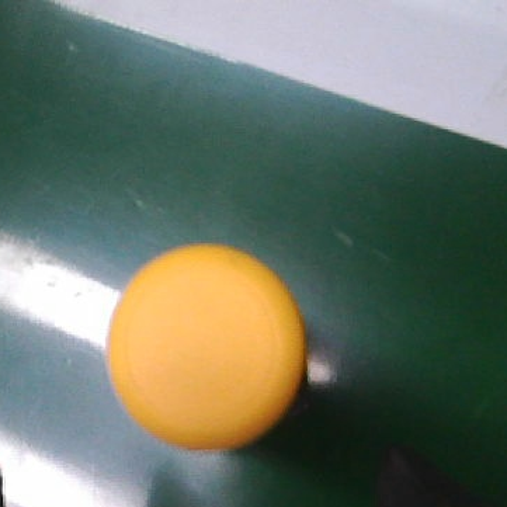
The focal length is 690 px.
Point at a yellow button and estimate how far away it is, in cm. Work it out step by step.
Location: (207, 330)
Endpoints: (205, 245), (205, 448)
Apparent span = 448 - 245 = 203 px
Physical span: about 3.7 cm
Depth = focal length * physical span / apparent span = 690 * 3.7 / 203 = 12.6 cm
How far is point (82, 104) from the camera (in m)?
0.219
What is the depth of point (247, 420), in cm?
11.8
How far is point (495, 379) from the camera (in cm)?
19.1
